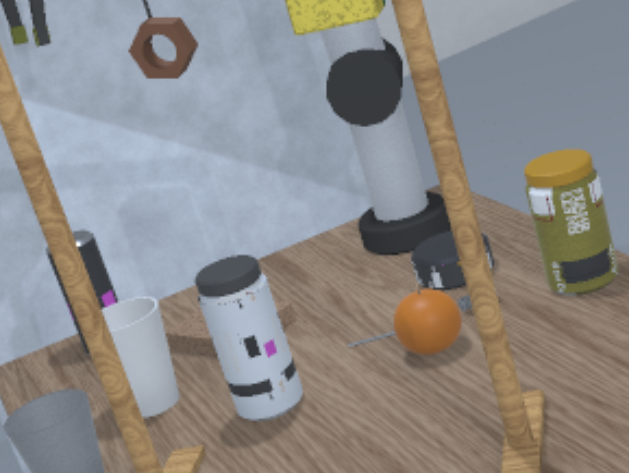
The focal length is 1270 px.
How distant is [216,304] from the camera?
1125mm

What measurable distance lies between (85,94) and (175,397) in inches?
21.31

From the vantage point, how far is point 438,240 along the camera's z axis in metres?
1.36

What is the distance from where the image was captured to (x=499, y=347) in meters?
0.94

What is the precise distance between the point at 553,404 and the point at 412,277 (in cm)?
36.1

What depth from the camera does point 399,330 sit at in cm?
117.8

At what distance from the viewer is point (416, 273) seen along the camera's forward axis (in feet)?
4.40

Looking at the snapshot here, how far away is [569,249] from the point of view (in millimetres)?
1198

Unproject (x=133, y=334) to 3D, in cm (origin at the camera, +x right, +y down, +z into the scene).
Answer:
(-16.9, 9.2, 121.0)

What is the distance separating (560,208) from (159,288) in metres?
0.72

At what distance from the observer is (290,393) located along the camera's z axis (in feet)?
3.82

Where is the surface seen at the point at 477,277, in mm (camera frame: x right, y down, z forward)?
(119, 30, 924)

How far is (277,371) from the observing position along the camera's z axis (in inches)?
45.33

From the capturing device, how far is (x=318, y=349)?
1278 millimetres

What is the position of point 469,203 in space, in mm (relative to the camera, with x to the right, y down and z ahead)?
(111, -23, 907)
